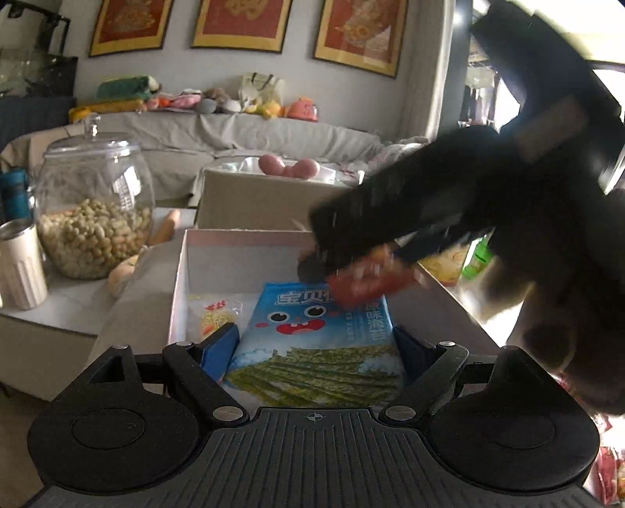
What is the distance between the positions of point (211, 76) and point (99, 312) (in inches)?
79.10

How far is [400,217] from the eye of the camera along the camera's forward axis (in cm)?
9.7

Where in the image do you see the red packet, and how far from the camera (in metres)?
(367, 285), 0.157 metres

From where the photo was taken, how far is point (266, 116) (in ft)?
5.842

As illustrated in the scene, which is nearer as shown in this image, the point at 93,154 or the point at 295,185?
the point at 295,185

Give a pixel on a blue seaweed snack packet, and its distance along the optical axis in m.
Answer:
(316, 344), 0.132 m

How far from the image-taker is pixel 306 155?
75.74 inches

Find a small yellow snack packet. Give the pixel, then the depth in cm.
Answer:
(215, 316), 21.4 cm

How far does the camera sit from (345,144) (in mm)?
1951

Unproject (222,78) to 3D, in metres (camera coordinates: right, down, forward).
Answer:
(-0.662, -1.307, 1.764)

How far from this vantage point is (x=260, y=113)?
70.44 inches

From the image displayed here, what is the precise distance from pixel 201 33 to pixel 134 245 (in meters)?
2.033

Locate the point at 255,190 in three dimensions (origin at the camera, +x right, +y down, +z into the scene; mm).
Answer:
(-61, -70, 295)

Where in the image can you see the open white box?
(219, 250)

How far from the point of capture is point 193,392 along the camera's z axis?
0.067 metres

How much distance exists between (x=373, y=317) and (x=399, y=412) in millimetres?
85

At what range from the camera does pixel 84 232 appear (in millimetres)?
382

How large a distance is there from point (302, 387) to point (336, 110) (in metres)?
2.241

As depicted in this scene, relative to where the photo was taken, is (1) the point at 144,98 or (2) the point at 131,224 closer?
(2) the point at 131,224

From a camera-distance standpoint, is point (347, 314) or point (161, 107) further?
point (161, 107)

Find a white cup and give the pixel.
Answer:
(19, 265)

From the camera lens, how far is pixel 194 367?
8.0cm
